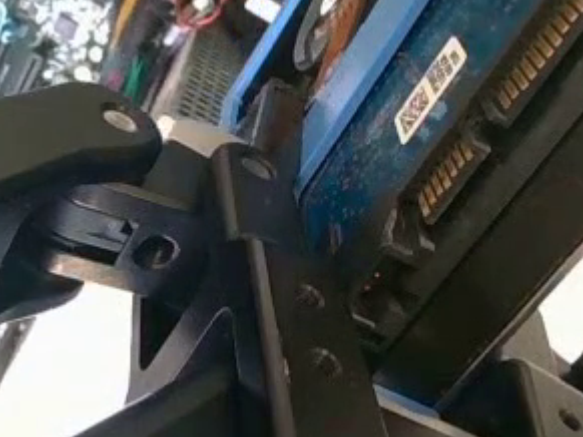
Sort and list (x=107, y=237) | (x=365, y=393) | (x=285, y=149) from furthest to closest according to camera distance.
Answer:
(x=285, y=149)
(x=107, y=237)
(x=365, y=393)

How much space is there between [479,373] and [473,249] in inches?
0.76

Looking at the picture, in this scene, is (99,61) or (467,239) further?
(99,61)

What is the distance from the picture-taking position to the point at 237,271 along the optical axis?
0.091m

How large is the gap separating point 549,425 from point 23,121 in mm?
72

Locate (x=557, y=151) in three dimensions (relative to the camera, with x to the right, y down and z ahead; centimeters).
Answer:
(3.1, -0.8, 9.2)

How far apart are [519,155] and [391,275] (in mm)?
23

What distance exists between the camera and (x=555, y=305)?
56.8 centimetres

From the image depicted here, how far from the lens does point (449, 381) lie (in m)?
0.107

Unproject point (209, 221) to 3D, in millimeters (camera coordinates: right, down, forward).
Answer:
(-11, 0, 103)

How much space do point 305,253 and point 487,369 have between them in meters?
0.031

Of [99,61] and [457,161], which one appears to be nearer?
[457,161]

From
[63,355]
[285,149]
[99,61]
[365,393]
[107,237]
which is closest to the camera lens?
[365,393]

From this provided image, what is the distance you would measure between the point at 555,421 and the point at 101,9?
1.296ft

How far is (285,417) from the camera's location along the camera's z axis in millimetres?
72

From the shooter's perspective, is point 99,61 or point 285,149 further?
point 99,61

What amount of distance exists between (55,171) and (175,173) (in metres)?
0.022

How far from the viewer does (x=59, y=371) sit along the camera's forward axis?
37.9 centimetres

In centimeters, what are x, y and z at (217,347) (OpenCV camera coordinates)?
(-0.9, 1.5, 9.3)

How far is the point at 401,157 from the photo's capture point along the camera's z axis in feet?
0.347

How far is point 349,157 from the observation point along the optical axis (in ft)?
0.389

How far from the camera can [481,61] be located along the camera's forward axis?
96 mm

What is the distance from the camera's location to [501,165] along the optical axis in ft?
0.310
